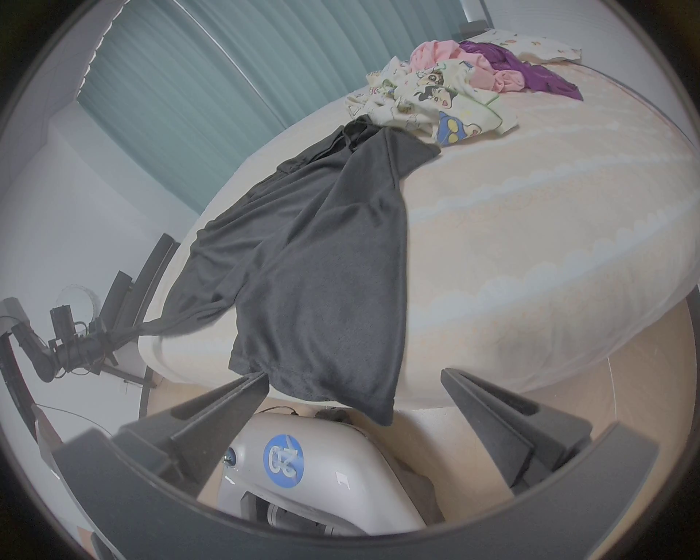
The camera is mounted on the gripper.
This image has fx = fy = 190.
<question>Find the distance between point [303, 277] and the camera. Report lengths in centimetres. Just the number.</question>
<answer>14.7</answer>
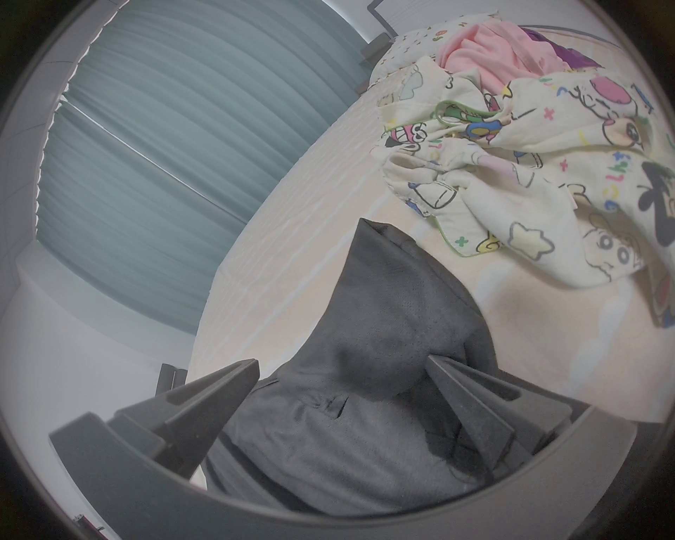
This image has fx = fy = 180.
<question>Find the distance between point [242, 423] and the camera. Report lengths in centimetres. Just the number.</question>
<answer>17.9</answer>
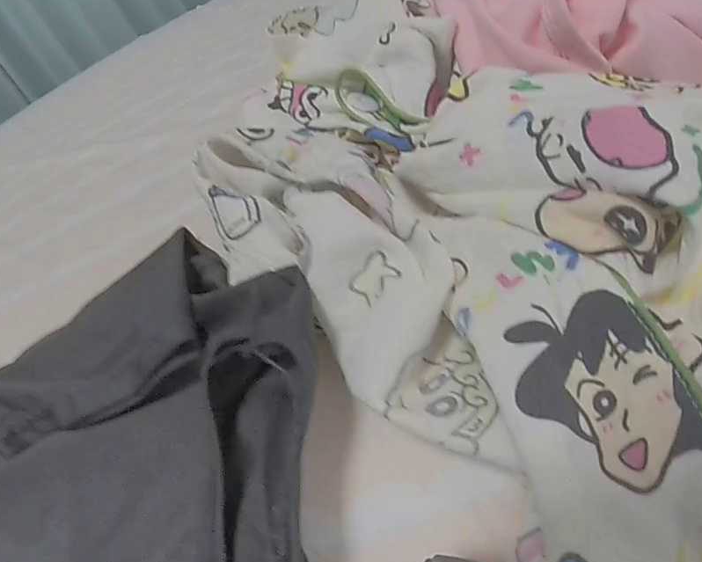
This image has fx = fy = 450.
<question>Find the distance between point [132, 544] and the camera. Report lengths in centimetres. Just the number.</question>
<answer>12.9</answer>
